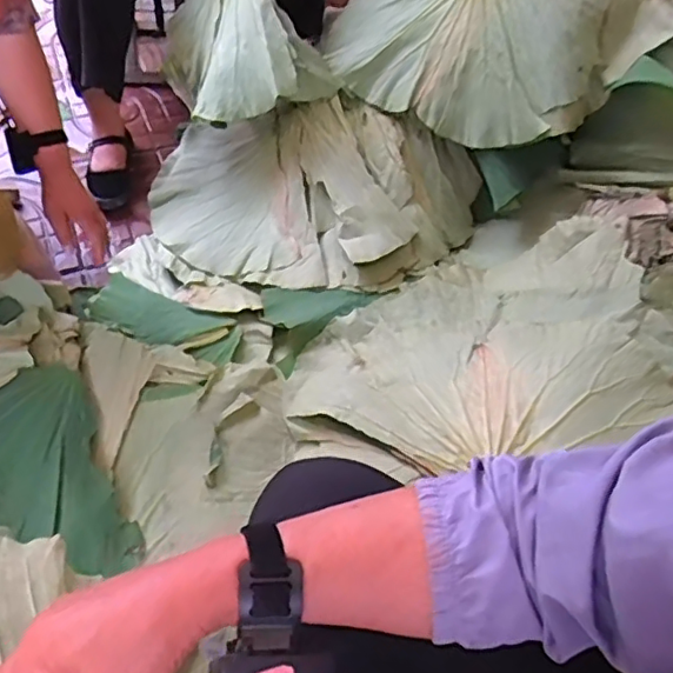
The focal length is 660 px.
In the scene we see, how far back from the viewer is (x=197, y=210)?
4.222 ft

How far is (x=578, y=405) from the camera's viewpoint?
0.915 metres

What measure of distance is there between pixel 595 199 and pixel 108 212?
2.927 ft

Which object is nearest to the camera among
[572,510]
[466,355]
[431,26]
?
[572,510]

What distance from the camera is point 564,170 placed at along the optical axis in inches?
47.84

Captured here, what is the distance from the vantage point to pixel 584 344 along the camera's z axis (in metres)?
0.943

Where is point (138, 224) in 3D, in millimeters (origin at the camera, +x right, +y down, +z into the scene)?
(-399, -226, 1307)

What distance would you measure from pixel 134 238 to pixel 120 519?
59.2 centimetres

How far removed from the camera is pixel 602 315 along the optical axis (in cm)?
100.2

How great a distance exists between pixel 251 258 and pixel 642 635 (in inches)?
36.75

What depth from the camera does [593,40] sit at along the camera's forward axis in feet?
3.508

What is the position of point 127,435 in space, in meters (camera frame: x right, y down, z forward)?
(-0.311, 0.148, 0.973)

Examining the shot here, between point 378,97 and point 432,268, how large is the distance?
0.318 meters

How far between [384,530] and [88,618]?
6.75 inches

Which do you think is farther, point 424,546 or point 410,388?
point 410,388

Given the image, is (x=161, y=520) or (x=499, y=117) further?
(x=499, y=117)

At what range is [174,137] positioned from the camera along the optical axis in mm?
1487

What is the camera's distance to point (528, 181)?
3.823 ft

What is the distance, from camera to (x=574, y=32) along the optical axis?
1061 millimetres

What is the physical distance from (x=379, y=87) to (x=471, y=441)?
64.5 centimetres

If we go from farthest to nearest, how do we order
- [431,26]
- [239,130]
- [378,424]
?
[239,130], [431,26], [378,424]

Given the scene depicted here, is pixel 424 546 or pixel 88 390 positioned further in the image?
pixel 88 390

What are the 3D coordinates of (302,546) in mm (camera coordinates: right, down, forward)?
(-20, 122, 385)
